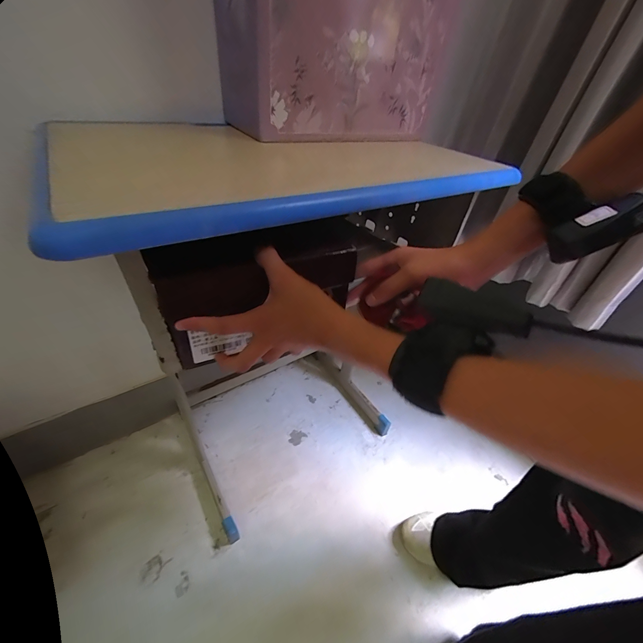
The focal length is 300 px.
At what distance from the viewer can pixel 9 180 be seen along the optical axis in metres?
0.303

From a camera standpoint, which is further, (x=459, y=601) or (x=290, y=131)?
(x=459, y=601)

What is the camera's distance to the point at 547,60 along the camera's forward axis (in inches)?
23.75

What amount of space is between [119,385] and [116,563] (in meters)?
0.366

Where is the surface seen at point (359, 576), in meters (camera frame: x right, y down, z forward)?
(0.079, 0.533, 0.644)

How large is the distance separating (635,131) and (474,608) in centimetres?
81.3

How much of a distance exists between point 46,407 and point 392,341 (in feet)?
2.621

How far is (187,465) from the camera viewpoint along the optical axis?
2.546ft

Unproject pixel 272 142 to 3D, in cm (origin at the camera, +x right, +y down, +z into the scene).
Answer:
(-7.2, -26.5, 43.3)

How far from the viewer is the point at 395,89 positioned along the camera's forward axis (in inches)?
18.68

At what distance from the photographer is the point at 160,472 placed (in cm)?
76.1

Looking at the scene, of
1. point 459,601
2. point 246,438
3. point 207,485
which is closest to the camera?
point 459,601

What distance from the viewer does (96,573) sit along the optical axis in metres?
0.605

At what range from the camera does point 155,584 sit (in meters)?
0.604

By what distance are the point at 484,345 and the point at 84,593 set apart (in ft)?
2.773

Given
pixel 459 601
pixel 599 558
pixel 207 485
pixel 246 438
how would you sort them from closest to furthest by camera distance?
pixel 599 558
pixel 459 601
pixel 207 485
pixel 246 438

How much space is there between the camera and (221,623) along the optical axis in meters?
0.580

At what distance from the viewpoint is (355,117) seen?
473 mm

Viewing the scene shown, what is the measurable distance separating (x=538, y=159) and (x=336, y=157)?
431 mm

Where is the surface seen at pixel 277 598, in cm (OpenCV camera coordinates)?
(-8.8, 54.9, 61.0)

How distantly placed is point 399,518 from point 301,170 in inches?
31.08

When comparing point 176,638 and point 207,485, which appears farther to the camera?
point 207,485

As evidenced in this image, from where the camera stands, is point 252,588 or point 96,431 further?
point 96,431
